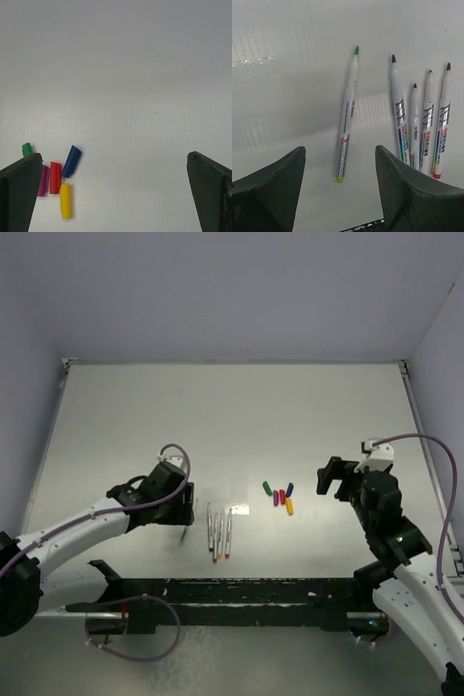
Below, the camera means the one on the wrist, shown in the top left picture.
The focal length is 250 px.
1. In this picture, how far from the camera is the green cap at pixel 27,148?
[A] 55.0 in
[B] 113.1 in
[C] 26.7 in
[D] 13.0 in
[D]
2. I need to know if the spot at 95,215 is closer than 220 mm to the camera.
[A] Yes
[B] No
[B]
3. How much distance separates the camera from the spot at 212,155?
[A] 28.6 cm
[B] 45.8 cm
[A]
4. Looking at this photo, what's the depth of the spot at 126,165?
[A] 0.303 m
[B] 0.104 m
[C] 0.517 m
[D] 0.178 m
[A]
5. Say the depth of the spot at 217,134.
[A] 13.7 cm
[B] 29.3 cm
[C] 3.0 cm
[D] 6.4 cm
[B]
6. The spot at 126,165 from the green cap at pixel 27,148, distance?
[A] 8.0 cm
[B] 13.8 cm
[B]
